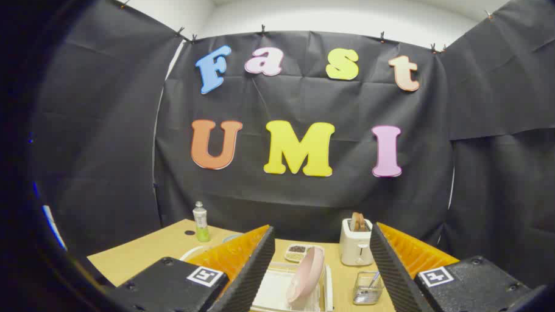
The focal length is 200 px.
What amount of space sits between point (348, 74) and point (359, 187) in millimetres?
723

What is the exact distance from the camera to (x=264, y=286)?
1.530ft

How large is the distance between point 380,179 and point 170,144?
120.7 cm

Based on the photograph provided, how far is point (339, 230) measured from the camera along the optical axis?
907 millimetres

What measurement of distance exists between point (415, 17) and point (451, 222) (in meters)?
1.78

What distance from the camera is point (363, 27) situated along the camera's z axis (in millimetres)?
991

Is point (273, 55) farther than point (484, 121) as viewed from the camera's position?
Yes

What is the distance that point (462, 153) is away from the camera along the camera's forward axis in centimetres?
68.6

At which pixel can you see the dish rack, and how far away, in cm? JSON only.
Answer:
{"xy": [275, 292], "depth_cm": 43.9}

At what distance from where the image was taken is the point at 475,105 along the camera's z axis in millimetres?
561

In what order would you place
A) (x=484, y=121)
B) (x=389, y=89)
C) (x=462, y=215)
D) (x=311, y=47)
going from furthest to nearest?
(x=311, y=47) → (x=389, y=89) → (x=462, y=215) → (x=484, y=121)

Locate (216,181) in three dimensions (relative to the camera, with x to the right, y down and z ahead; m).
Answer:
(-0.338, 0.157, 1.032)

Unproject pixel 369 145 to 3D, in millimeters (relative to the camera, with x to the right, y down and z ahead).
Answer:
(460, -64, 915)

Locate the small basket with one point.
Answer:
(368,287)

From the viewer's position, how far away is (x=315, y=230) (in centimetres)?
93.1

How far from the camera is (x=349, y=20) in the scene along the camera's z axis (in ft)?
3.33

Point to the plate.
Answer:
(306, 273)

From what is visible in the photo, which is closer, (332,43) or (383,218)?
(383,218)

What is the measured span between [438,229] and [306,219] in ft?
2.56

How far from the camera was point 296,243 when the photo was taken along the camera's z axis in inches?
31.68
